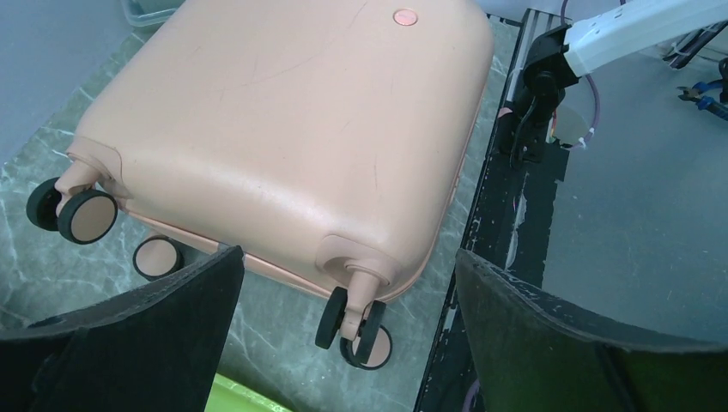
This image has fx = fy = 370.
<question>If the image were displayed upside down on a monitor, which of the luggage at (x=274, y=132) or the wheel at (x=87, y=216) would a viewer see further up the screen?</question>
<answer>The wheel.</answer>
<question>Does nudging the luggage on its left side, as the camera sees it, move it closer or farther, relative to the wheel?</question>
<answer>Farther.</answer>
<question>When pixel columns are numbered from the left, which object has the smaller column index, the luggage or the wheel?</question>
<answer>The wheel.</answer>
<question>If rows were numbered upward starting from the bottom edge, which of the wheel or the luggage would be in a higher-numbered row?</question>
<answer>The luggage.</answer>
